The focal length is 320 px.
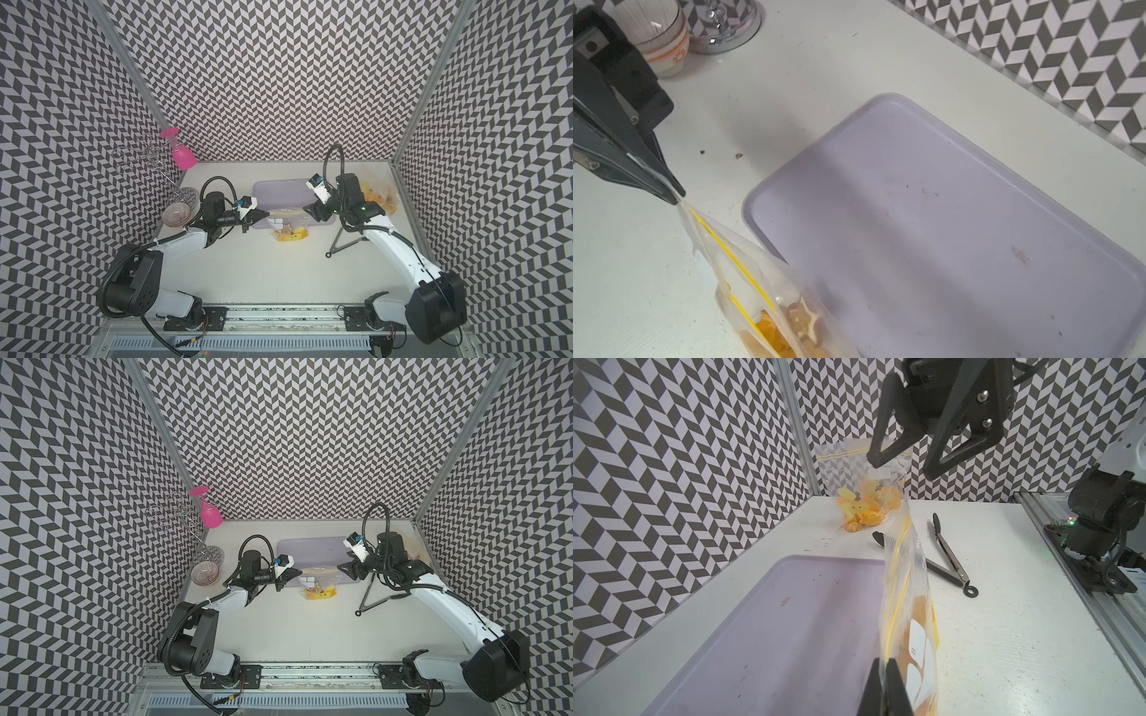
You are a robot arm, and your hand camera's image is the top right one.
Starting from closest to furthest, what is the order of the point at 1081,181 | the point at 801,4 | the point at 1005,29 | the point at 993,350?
the point at 993,350
the point at 1081,181
the point at 1005,29
the point at 801,4

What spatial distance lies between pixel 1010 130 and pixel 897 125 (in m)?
0.15

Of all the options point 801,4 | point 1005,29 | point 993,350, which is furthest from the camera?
point 801,4

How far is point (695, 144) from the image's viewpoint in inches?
17.38

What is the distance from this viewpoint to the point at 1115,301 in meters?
0.33

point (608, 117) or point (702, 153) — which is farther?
point (702, 153)

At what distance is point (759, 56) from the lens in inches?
22.05

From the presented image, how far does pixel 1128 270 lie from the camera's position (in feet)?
1.16

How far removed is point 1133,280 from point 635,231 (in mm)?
559

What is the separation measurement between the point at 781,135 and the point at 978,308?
0.32 metres

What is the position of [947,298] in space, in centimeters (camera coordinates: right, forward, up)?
(8.9, 32.6, -11.7)

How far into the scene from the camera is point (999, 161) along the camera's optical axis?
17.15 inches

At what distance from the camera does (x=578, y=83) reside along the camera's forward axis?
16.7 centimetres

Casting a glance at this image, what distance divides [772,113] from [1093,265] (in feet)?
1.43

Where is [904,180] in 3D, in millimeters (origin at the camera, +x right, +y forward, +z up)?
(55, 411, -5)

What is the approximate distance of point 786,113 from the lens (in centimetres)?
47.9

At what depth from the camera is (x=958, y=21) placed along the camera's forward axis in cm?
55.2

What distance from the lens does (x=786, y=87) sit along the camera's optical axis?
511 millimetres

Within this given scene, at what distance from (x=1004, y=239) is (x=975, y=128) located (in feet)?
0.53

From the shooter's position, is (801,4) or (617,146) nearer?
(617,146)

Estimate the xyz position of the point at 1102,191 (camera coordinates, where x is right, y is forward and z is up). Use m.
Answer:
(0.291, 0.415, -0.017)

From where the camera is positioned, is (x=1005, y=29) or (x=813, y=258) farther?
(x=1005, y=29)

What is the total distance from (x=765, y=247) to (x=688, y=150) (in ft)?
0.63
